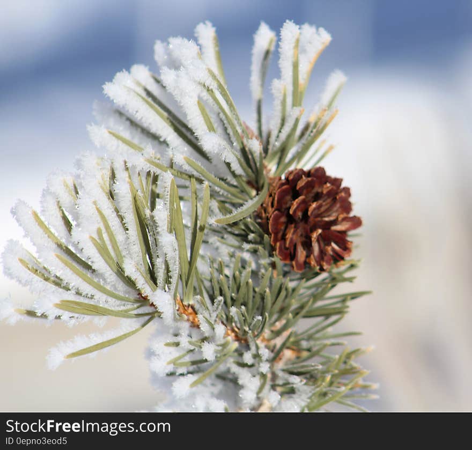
the brown pine cone seen at <309, 218> depth from viewpoint (centimetres)	19.8
viewer distance to the surface at <288, 113> (centimetres)	19.8
dist the brown pine cone seen at <309, 218> to the surface at <288, 113> (centimetres)	3.8
point-to-point distance the surface at <294, 177>–the surface at <308, 224> (centimetres)	1.8
range to the surface at <294, 177> (centimetres)	19.7
